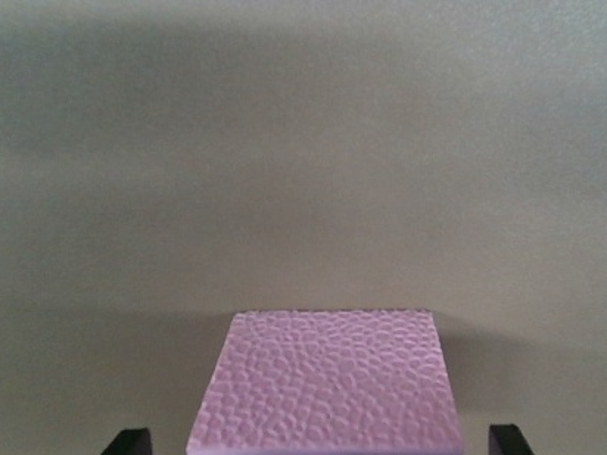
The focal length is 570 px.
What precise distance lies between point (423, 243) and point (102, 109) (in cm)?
9.5

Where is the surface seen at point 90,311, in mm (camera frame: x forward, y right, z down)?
(180, -64, 26)

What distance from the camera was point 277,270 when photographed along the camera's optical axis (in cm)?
16.9

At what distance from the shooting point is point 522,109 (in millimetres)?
146

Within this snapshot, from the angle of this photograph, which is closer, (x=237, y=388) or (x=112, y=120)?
(x=237, y=388)

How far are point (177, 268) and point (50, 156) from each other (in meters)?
0.046

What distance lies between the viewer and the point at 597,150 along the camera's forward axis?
0.148 meters

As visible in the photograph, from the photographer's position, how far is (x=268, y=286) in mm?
171

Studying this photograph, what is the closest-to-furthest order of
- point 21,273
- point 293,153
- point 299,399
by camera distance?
point 299,399
point 293,153
point 21,273

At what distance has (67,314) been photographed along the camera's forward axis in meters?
0.181

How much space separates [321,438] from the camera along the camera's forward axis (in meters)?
0.118

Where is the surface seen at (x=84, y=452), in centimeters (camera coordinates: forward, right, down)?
(20.1, -7.4, 7.7)

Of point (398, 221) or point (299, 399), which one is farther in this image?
point (398, 221)

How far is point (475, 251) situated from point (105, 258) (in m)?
0.108

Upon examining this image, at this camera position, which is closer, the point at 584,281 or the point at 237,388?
the point at 237,388

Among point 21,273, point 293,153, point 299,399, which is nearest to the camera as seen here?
point 299,399

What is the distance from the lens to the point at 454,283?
16.6cm

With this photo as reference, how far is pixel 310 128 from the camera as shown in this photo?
0.503 ft

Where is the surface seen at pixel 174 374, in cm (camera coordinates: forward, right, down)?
(18.6, -4.1, 4.7)

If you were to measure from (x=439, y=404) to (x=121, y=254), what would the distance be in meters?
0.100

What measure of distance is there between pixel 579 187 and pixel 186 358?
12.9cm

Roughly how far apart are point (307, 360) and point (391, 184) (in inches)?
2.06

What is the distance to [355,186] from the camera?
0.518 ft
